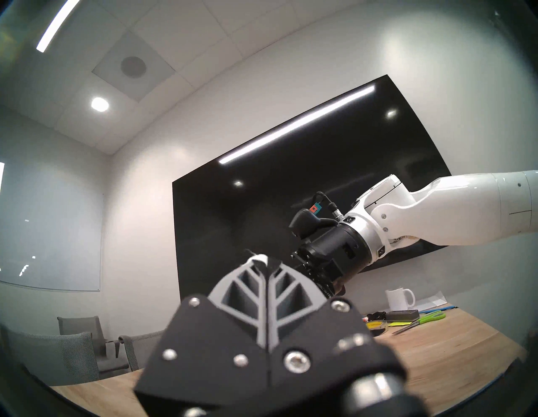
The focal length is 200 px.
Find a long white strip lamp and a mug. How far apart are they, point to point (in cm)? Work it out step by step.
Long white strip lamp: pixel (331, 107), depth ≈ 113.0 cm
Mug: pixel (398, 303), depth ≈ 78.5 cm
Gap in the image plane ≈ 99.4 cm
Depth gap = 113.0 - 78.5 = 34.5 cm
Total distance = √(gap in the image plane² + depth gap²) = √(99.4² + 34.5²) = 105.2 cm
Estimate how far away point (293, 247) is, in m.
1.036
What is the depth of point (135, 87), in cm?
185.6
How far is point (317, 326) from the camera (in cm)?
6.4
